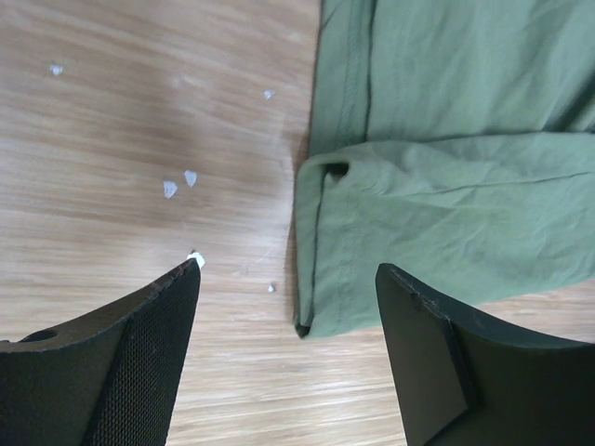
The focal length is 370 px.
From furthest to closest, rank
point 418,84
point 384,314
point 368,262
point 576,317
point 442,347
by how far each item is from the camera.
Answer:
point 576,317
point 368,262
point 418,84
point 384,314
point 442,347

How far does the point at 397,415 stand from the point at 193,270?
0.254 m

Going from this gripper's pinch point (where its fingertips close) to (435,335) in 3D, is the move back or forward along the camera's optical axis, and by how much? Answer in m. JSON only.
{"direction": "back", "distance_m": 0.061}

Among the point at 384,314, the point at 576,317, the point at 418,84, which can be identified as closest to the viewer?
the point at 384,314

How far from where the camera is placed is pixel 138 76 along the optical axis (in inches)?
5.62

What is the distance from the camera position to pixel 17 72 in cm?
12.8

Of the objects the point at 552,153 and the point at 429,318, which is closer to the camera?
the point at 429,318

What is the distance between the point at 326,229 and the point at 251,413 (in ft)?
0.440

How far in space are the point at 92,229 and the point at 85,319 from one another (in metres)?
0.082

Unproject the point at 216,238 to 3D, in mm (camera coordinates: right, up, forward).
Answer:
(-41, -7, 181)

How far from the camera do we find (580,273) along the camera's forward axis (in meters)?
0.299

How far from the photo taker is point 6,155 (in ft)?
0.444

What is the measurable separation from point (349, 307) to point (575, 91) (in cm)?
20.8

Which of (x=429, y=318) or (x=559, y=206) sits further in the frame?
(x=559, y=206)

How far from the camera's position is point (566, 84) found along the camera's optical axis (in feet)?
0.761

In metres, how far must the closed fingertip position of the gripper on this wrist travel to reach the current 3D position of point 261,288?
0.059

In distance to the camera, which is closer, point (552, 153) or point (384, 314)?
point (384, 314)

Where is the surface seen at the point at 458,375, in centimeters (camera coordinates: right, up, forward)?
(3.4, -3.2, 7.7)

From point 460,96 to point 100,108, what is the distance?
0.606 feet

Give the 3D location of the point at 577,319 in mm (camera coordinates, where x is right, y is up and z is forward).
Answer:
(290, -98, 375)

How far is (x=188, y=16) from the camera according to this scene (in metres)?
0.142

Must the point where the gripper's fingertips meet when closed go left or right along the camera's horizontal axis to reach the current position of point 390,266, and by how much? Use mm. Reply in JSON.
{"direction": "right", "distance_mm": 38}

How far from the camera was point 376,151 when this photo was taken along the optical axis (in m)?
0.178

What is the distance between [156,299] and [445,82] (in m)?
0.185

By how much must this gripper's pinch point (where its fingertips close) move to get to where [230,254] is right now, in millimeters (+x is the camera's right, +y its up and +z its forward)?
(-32, 3, 38)

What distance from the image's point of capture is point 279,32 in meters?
0.157

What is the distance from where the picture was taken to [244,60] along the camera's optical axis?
15.6 centimetres
